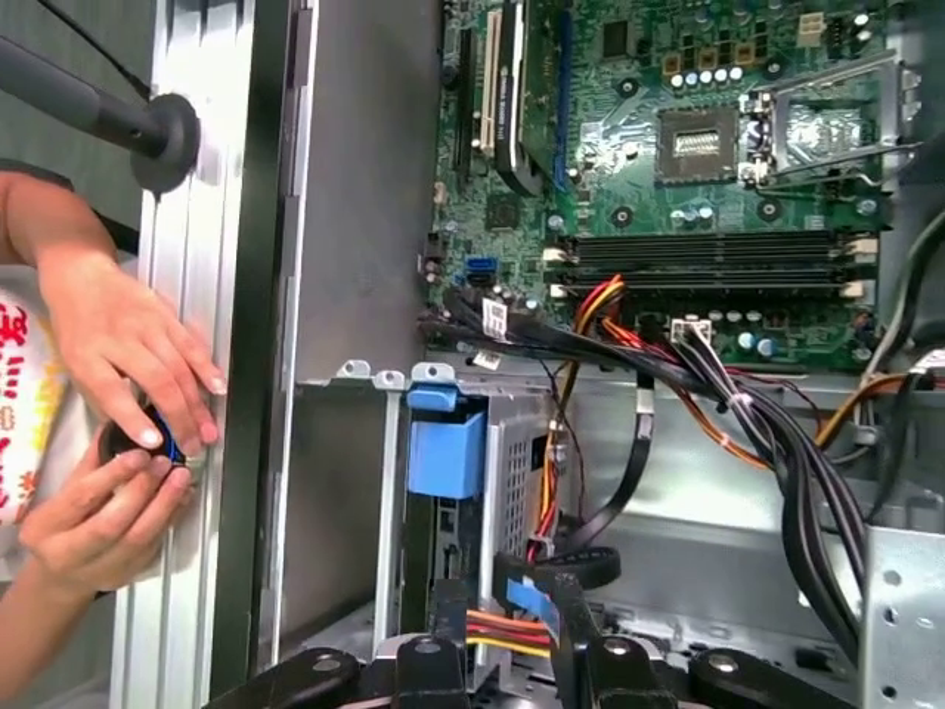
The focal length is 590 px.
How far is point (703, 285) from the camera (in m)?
0.28
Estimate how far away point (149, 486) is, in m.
0.42
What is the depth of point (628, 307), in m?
0.32
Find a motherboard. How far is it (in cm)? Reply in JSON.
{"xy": [690, 148], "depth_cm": 31.6}
